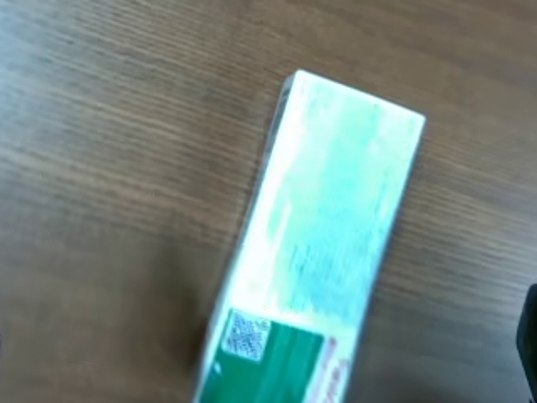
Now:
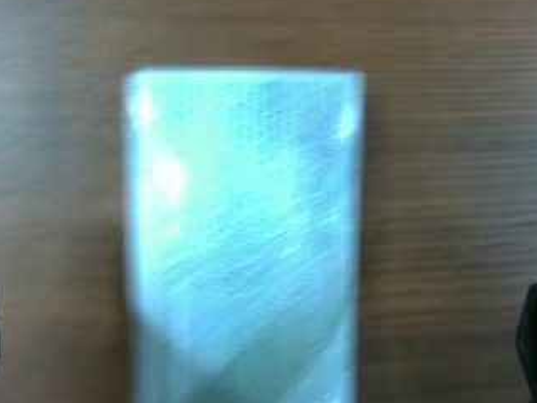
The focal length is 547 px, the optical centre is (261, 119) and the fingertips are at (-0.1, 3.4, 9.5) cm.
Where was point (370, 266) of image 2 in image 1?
[389, 250]
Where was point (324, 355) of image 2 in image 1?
[353, 300]
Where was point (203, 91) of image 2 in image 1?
[336, 96]
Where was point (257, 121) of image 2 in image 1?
[361, 127]
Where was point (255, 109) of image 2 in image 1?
[363, 119]
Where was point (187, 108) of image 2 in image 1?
[323, 104]
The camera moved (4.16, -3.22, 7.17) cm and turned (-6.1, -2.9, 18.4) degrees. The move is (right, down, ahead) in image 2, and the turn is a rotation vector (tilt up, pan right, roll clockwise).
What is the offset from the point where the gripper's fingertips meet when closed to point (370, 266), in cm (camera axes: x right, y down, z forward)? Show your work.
In image 1: (389, 250)
Lens distortion: small
Without the rotation = (389, 250) rotated by (6.1, 2.9, -18.4) degrees = (442, 141)
Shift in y = 141 − 266 = -125 px
Pixels from centre = 141 − 119 = 22 px
Depth = (focal length × move down − pixels from centre × move ahead) ÷ shift = (547 × (-3.22) − 22 × 7.17) ÷ (-125) = (-1761.34 − 157.74) ÷ (-125) = -1919.08 ÷ (-125) = 15.4 cm
Right of the camera = (x − centre x) × depth ÷ focal length = (370 − 261) × 15.4 ÷ 547 = 3.1 cm
Down from the camera = (y − centre y) × depth ÷ focal length = (266 − 119) × 15.4 ÷ 547 = 4.1 cm
From the fingertips = (right, down, depth) − fingertips = (3.1, 4.1, 15.4) − (-0.1, 3.4, 9.5) = (3.2, 0.7, 5.9) cm
Between the fingers? no
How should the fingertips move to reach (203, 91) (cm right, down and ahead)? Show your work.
In image 1: (336, 96)
Lens distortion: small
Without the rotation = (336, 96) rotated by (6.1, 2.9, -18.4) degrees = (344, 10)
Shift in x = 344 − 203 = 141 px
Pixels from centre = 344 − 261 = 83 px
Depth = (focal length × move right − pixels from centre × move ahead) ÷ shift = (547 × 4.16 − 83 × 7.17) ÷ 141 = (2275.52 − 595.11) ÷ 141 = 1680.41 ÷ 141 = 11.9 cm
Right of the camera = (x − centre x) × depth ÷ focal length = (203 − 261) × 11.9 ÷ 547 = -1.3 cm
Down from the camera = (y − centre y) × depth ÷ focal length = (91 − 119) × 11.9 ÷ 547 = -0.6 cm
From the fingertips = (right, down, depth) − fingertips = (-1.3, -0.6, 11.9) − (-0.1, 3.4, 9.5) = (-1.2, -4.0, 2.4) cm
Between the fingers? no
